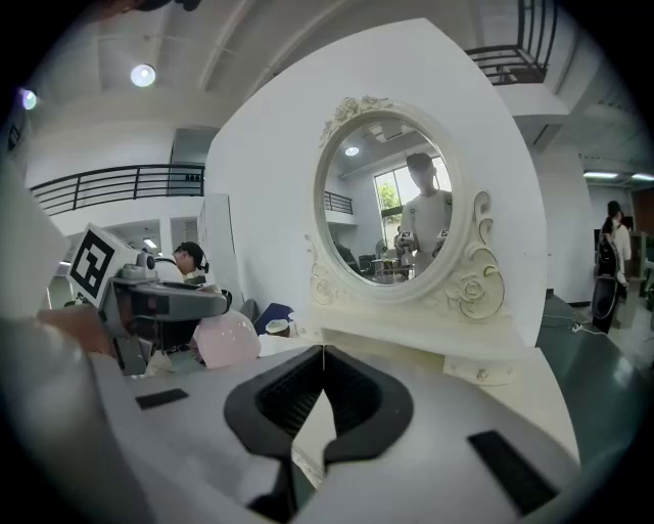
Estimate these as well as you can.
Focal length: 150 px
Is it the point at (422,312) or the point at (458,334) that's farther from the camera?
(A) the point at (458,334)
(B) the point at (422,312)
B
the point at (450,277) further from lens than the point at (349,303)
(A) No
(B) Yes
A
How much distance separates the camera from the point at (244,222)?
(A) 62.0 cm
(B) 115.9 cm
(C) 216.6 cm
B
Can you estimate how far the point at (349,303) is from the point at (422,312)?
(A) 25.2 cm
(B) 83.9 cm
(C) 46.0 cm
A
